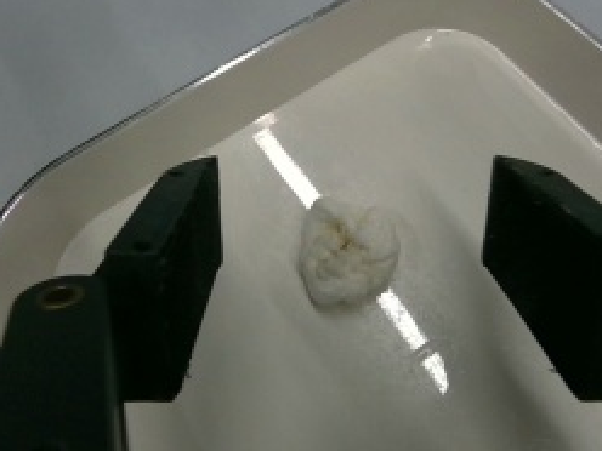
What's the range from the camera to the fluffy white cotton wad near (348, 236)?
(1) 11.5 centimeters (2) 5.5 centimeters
1
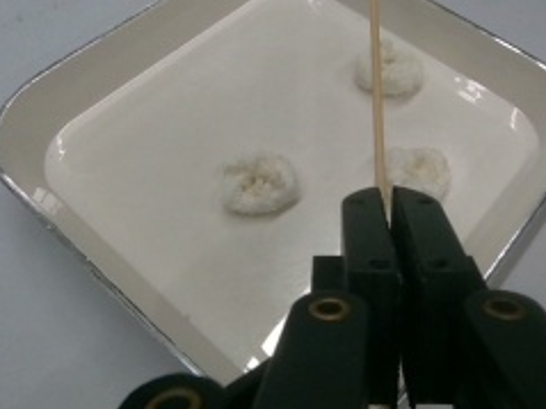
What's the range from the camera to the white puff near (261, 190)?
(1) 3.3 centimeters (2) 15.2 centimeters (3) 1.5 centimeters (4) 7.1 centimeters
2
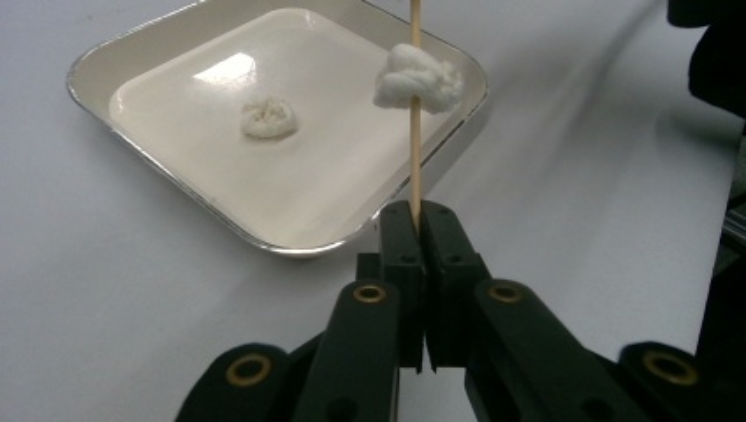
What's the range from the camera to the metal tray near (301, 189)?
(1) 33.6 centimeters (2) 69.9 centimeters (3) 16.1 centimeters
3
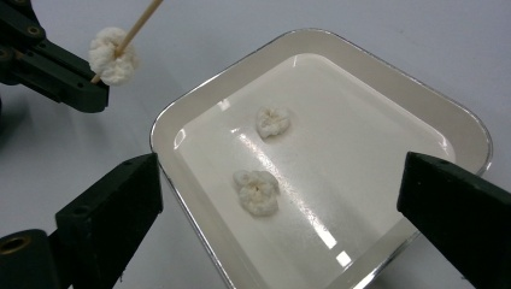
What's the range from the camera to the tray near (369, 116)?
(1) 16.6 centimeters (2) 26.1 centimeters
1
